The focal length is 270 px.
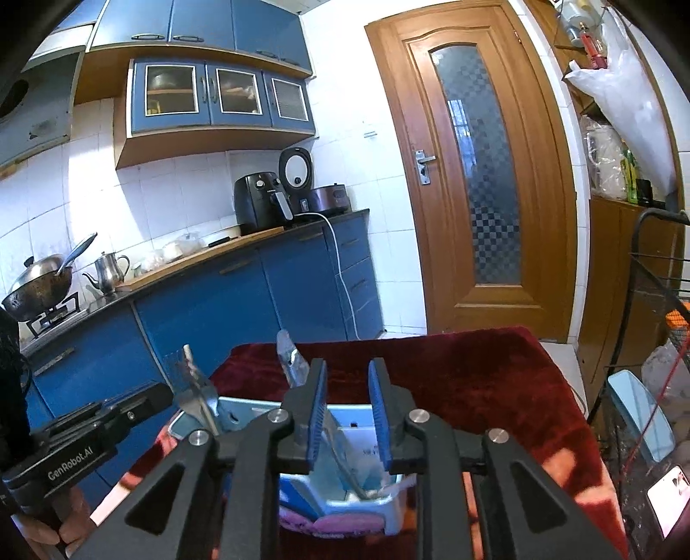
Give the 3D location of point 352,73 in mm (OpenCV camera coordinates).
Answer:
(38, -1288, 1096)

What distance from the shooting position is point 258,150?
137.7cm

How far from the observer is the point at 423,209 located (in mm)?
1258

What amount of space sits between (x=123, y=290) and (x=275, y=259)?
1.809 feet

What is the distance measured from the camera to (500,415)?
24.3 cm

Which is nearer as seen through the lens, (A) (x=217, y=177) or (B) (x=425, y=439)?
(B) (x=425, y=439)

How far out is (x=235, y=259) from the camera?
0.795 metres

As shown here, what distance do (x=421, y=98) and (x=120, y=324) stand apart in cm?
150.9

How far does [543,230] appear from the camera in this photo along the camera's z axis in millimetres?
973

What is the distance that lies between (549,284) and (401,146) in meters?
1.033

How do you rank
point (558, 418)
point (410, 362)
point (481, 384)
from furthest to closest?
1. point (410, 362)
2. point (481, 384)
3. point (558, 418)

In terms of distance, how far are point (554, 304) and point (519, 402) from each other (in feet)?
3.909

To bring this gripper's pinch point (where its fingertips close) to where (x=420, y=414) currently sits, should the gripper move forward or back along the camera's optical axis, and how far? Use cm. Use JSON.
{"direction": "back", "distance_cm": 5.0}

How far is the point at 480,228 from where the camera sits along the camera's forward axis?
3.769 ft

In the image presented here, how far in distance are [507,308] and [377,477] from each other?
1.308 meters

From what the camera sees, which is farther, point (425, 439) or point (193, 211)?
point (193, 211)

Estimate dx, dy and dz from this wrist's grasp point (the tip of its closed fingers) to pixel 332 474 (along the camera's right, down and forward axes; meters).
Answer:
(-0.011, 0.100, 0.044)

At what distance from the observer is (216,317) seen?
743mm

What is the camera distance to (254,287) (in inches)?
34.11

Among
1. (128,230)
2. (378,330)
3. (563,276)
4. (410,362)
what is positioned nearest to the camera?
(410,362)

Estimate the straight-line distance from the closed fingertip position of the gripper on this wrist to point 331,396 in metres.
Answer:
0.248

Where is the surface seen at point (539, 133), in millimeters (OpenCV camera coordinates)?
(887, -759, 785)

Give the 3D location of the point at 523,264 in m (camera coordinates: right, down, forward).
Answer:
(0.884, -0.171, 1.093)

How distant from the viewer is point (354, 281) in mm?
1391

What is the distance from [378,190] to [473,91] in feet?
2.535

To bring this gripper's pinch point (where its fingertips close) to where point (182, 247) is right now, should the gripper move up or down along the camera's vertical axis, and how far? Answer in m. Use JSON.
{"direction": "up", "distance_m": 0.241}

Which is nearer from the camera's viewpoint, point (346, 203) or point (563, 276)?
point (563, 276)
